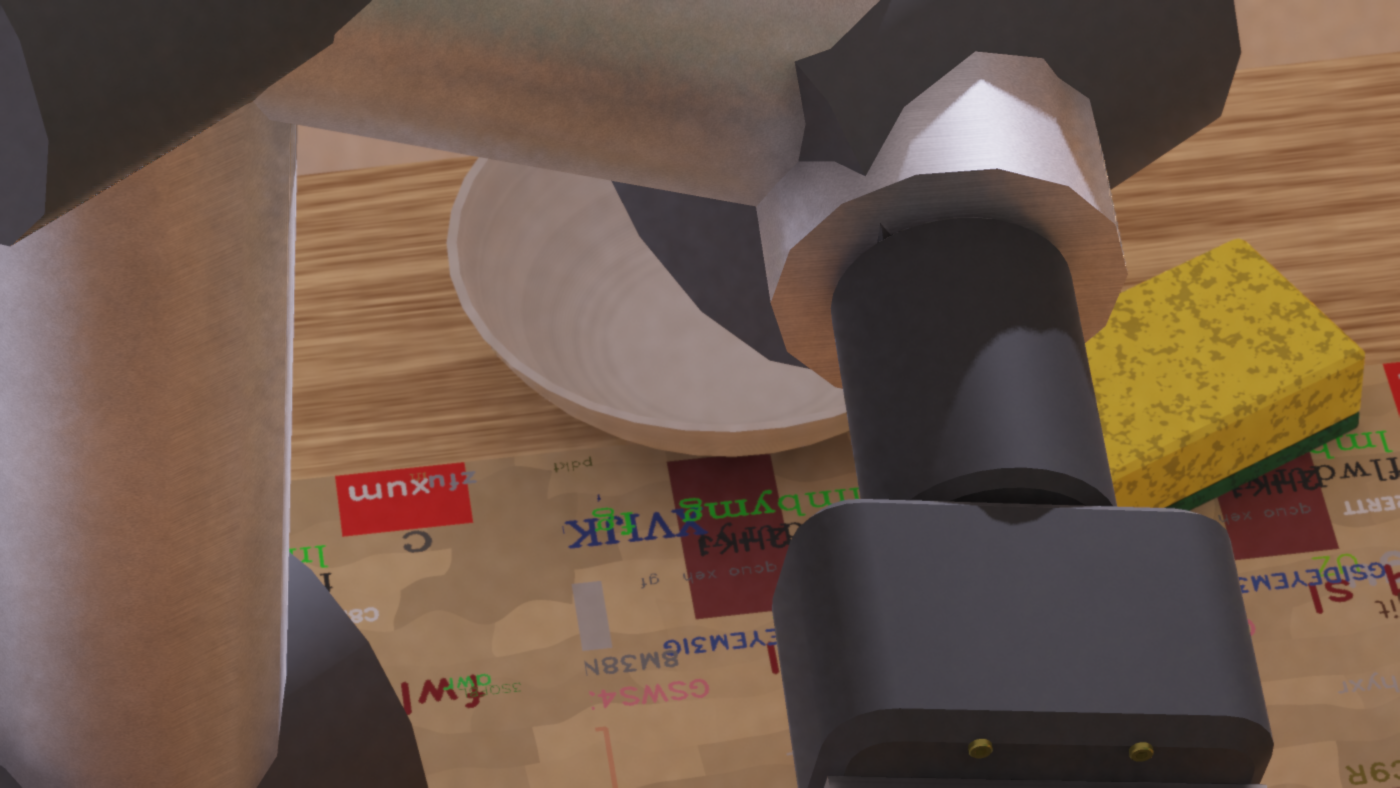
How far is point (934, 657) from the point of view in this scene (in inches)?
44.40

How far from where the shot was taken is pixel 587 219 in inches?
67.53

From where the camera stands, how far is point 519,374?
1.628 m

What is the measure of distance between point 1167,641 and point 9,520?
0.884ft

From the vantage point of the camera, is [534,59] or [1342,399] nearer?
[534,59]

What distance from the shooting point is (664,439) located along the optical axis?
1.615 m

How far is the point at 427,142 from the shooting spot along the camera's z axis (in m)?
1.180

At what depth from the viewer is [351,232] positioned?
1738 millimetres

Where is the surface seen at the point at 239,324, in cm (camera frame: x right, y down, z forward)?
(-10.0, -1.5, 119.4)

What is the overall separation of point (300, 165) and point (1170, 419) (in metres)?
0.583

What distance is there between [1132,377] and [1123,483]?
0.131 feet

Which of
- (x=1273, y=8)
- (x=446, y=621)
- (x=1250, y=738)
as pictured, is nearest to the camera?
(x=1250, y=738)

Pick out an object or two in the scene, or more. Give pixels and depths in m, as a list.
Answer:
- sponge [1217, 379]: 1.637 m

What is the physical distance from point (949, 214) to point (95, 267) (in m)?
0.188

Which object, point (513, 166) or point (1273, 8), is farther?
point (1273, 8)

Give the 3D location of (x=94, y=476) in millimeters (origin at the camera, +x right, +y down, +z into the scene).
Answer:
(-133, 18, 1214)

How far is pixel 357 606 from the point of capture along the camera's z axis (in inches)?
63.81

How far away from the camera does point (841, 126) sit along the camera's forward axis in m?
1.200
